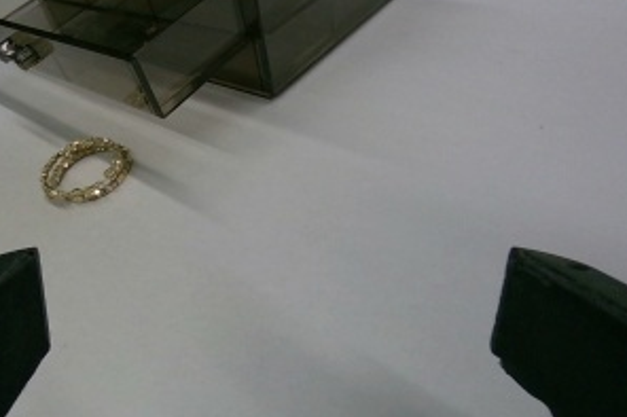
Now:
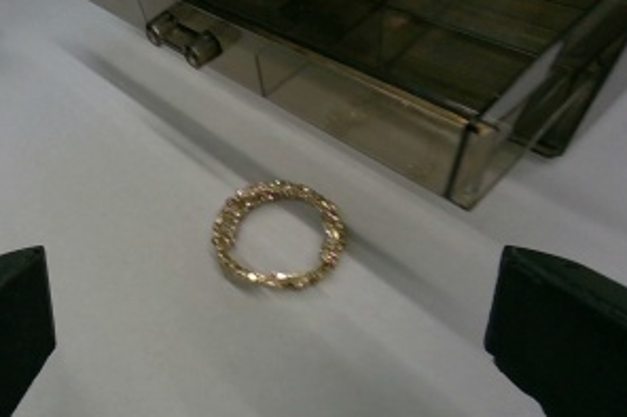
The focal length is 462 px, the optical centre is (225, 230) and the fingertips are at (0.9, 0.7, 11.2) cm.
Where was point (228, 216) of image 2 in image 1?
[53, 164]
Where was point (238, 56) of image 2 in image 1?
[50, 58]
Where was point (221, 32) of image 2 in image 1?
[37, 45]
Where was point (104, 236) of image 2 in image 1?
out of view
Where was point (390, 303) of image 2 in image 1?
[150, 197]
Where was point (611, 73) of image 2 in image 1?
[263, 32]
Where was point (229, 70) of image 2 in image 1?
[46, 69]
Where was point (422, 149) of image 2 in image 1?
[128, 84]
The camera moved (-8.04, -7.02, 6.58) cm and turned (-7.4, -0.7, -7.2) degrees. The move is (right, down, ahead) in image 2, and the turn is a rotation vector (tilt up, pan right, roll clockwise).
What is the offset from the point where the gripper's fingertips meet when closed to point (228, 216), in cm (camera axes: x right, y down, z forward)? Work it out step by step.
In image 1: (53, 164)
Lens distortion: small
Without the rotation = (53, 164) rotated by (7.4, 0.7, 7.2) degrees = (68, 81)
Parallax in x = 68 − 228 = -160 px
Pixels from centre = 68 − 225 = -157 px
Depth = (focal length × move right − pixels from centre × move ahead) ÷ parallax = (462 × (-8.04) − (-157) × 6.58) ÷ (-160) = (-3714.48 − (-1033.06)) ÷ (-160) = -2681.42 ÷ (-160) = 16.8 cm
Right of the camera = (x − centre x) × depth ÷ focal length = (228 − 225) × 16.8 ÷ 462 = 0.1 cm
Down from the camera = (y − centre y) × depth ÷ focal length = (216 − 230) × 16.8 ÷ 462 = -0.5 cm
From the fingertips = (right, down, depth) − fingertips = (0.1, -0.5, 16.8) − (0.9, 0.7, 11.2) = (-0.8, -1.2, 5.6) cm
Between the fingers? no
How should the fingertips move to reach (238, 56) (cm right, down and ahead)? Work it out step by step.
In image 1: (50, 58)
Lens distortion: small
Without the rotation = (50, 58) rotated by (7.4, 0.7, 7.2) degrees = (74, -35)
Parallax in x = 74 − 238 = -164 px
Pixels from centre = 74 − 225 = -151 px
Depth = (focal length × move right − pixels from centre × move ahead) ÷ parallax = (462 × (-8.04) − (-151) × 6.58) ÷ (-164) = (-3714.48 − (-993.58)) ÷ (-164) = -2720.9 ÷ (-164) = 16.6 cm
Right of the camera = (x − centre x) × depth ÷ focal length = (238 − 225) × 16.6 ÷ 462 = 0.5 cm
Down from the camera = (y − centre y) × depth ÷ focal length = (56 − 230) × 16.6 ÷ 462 = -6.3 cm
From the fingertips = (right, down, depth) − fingertips = (0.5, -6.3, 16.6) − (0.9, 0.7, 11.2) = (-0.4, -7.0, 5.4) cm
Between the fingers? no
